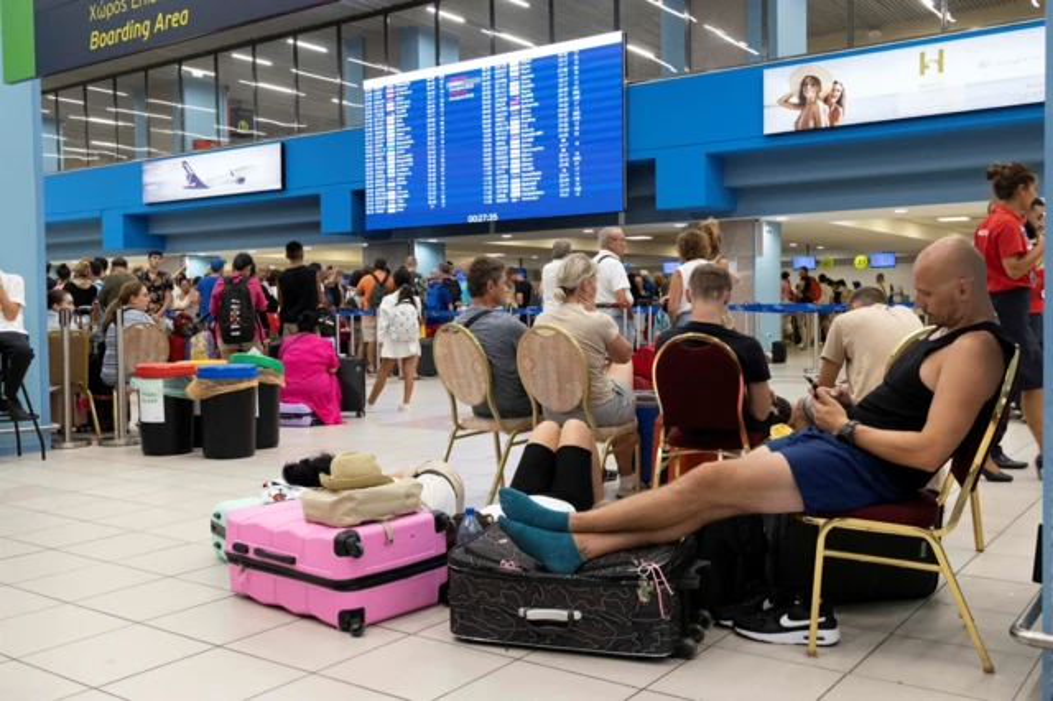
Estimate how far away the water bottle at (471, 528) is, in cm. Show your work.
Opposite edges: (473, 507), (458, 544)
Actual span ≈ 13.9 cm
Span in the image = sqrt((473 - 458)^2 + (544 - 507)^2) = 40 px
Focal length ≈ 930 px
Depth = focal length * actual span / span in the image = 930 * 13.9 / 40 = 323.2 cm
